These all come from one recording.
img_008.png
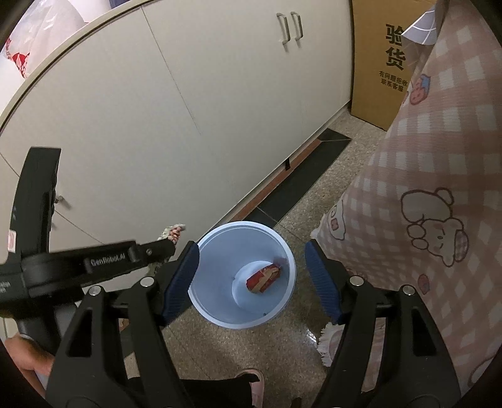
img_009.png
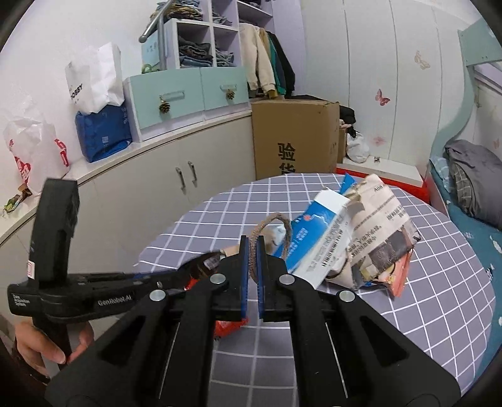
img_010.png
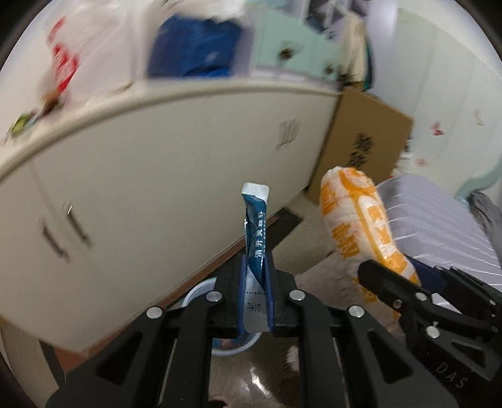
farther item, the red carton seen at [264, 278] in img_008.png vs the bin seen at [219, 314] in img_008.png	the red carton
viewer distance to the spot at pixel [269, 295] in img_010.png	80mm
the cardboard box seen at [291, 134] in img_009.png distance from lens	981mm
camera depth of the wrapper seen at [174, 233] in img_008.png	186mm
